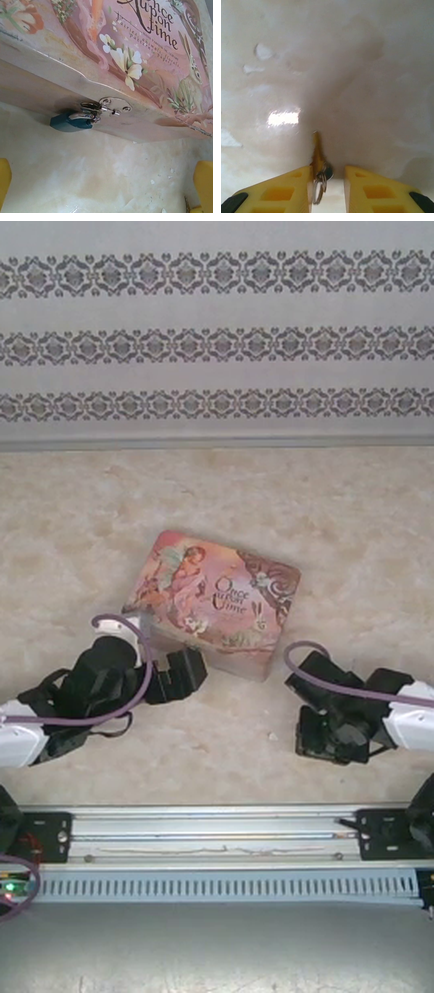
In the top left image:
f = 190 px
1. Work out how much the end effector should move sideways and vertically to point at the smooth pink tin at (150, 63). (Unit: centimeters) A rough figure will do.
Right 3 cm, then up 4 cm.
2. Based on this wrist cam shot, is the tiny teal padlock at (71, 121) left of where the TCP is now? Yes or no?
Yes.
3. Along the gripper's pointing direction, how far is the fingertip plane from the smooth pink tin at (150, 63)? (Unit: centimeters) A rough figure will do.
Approx. 6 cm.
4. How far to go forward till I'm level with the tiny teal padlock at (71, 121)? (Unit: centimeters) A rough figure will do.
Approx. 4 cm.
